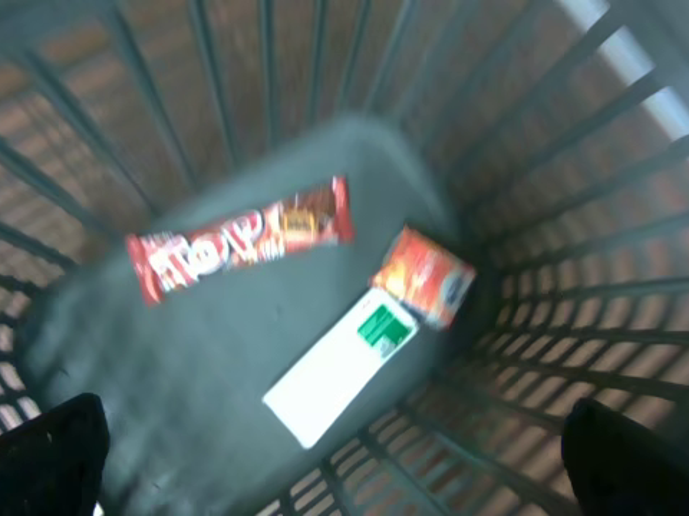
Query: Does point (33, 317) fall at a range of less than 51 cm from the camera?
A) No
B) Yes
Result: B
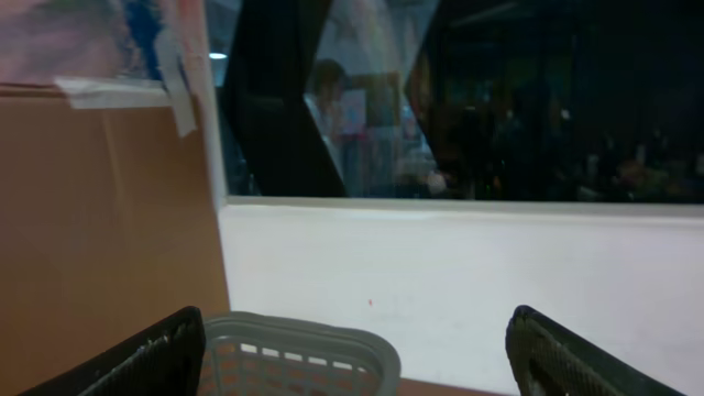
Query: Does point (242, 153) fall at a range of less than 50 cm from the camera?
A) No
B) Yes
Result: A
